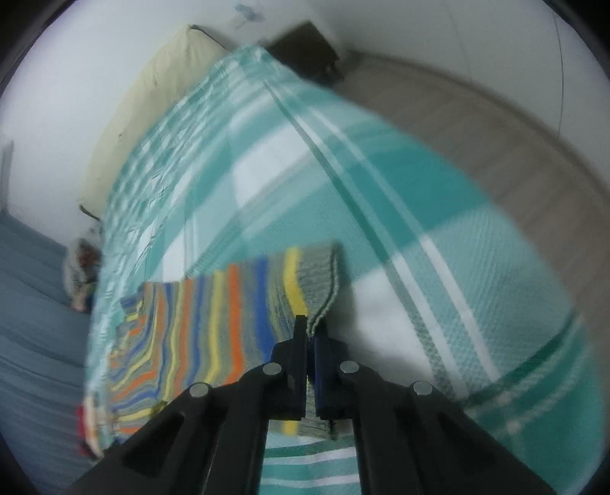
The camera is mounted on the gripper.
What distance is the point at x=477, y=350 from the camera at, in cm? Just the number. 7.3
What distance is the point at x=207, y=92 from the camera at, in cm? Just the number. 83.6
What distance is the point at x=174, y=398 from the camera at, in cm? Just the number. 17.9
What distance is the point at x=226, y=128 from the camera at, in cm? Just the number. 32.4
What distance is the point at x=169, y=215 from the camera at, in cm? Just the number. 34.8
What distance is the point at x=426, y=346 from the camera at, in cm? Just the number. 8.6
